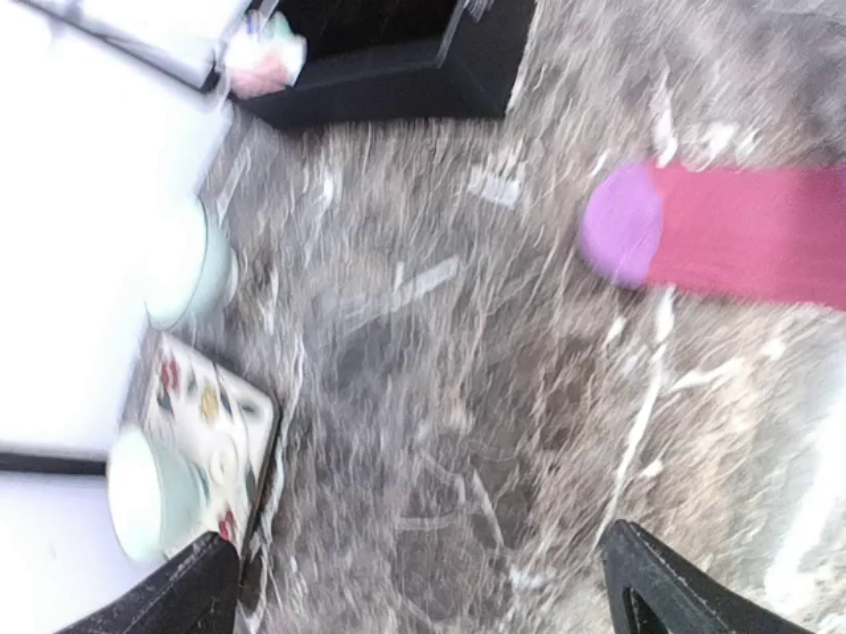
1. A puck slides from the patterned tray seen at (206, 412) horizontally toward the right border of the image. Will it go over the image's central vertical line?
yes
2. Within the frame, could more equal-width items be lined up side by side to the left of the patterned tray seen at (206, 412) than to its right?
no
